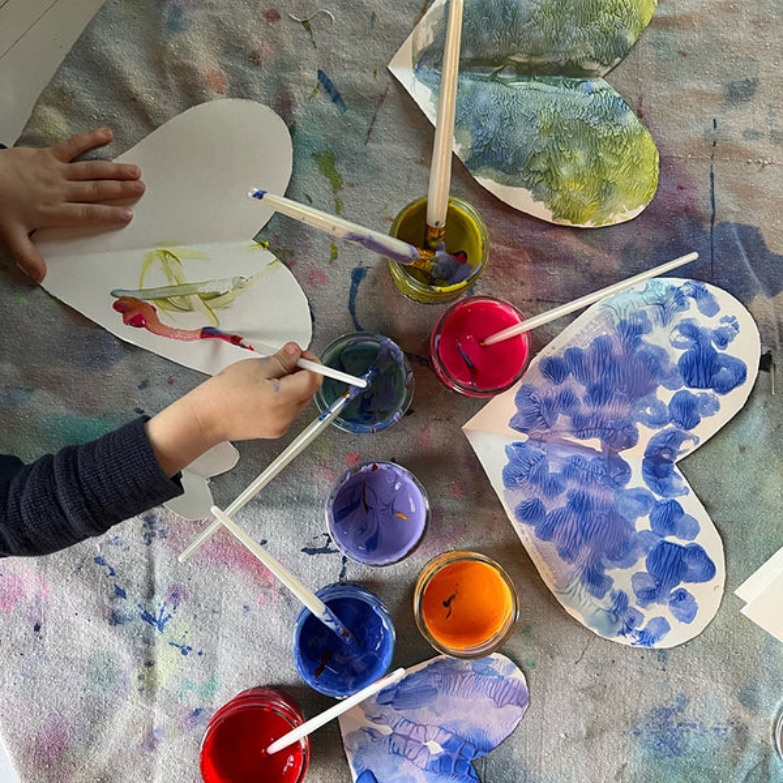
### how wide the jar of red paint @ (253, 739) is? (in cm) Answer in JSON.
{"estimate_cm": 6.6}

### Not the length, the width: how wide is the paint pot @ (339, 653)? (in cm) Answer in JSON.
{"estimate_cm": 6.7}

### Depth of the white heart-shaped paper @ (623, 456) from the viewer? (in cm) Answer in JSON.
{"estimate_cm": 74.6}

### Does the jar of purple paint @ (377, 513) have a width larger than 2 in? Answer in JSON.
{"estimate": true}

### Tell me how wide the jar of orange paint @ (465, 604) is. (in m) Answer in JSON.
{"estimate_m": 0.066}

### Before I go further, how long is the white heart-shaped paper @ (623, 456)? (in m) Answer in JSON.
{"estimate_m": 0.217}

